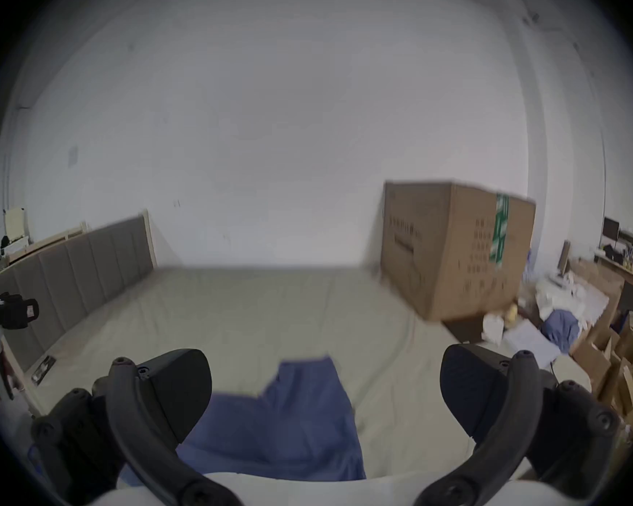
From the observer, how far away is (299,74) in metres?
0.87

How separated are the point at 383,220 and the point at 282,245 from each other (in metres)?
0.60

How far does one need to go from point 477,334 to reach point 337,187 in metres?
0.97

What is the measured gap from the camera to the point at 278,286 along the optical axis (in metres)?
0.94

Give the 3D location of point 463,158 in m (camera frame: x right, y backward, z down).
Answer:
(0.969, -1.050, -0.629)

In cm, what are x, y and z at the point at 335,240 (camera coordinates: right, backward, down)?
(10.9, -118.9, -7.2)

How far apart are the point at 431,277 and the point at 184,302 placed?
984 millimetres

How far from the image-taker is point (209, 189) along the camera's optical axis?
105.5cm

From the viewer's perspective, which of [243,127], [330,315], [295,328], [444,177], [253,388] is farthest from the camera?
[444,177]

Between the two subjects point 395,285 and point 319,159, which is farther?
point 319,159

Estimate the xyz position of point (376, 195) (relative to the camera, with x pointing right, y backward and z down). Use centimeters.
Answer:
(34.1, -111.7, -33.1)

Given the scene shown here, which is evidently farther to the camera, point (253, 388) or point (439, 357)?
point (439, 357)

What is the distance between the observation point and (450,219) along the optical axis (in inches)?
21.58

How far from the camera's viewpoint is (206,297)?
2.688 feet

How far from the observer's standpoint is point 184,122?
908 mm

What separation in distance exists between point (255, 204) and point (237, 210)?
0.368ft

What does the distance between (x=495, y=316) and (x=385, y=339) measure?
20.21 inches

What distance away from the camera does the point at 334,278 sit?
3.387 ft

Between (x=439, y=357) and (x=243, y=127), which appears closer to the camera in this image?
(x=439, y=357)

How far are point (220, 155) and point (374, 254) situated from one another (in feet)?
3.55

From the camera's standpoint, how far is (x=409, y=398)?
376 millimetres

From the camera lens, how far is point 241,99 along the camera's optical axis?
35.41 inches

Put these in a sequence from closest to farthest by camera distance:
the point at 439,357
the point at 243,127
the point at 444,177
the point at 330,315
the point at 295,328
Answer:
the point at 439,357, the point at 295,328, the point at 330,315, the point at 243,127, the point at 444,177
